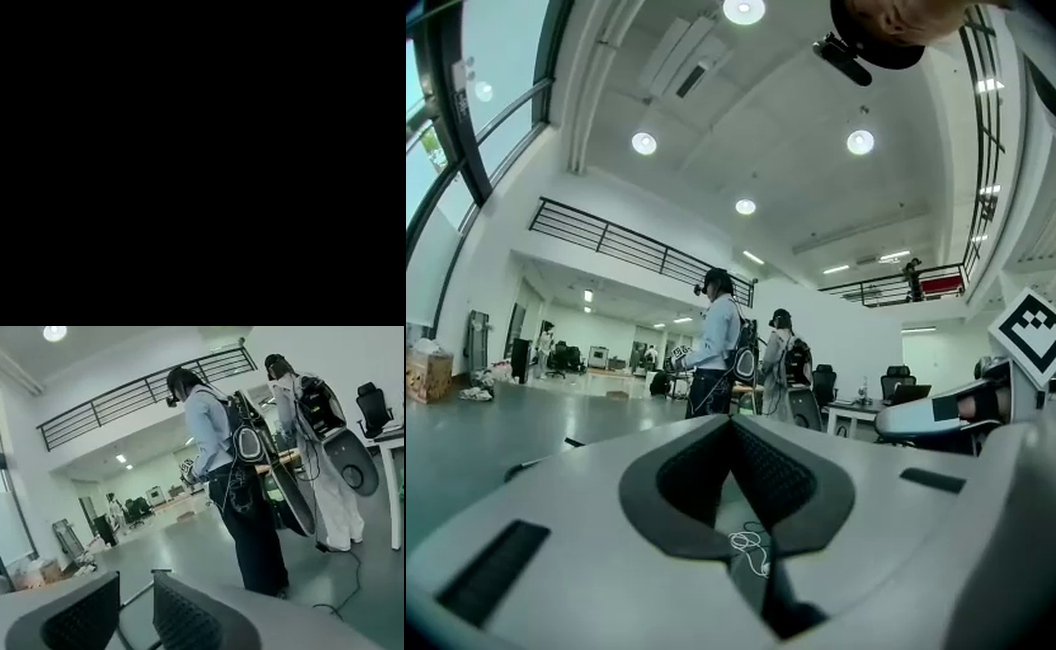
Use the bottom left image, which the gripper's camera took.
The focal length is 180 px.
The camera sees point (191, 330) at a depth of 4.39 m.
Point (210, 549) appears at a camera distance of 2.41 m.
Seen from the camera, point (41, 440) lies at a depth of 3.23 m.
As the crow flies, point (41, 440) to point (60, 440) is 0.54 m.
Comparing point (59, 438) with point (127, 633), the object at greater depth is point (59, 438).
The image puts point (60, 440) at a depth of 3.44 m.
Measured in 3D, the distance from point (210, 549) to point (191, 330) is 5.59 m.
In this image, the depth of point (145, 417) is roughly 3.96 m.
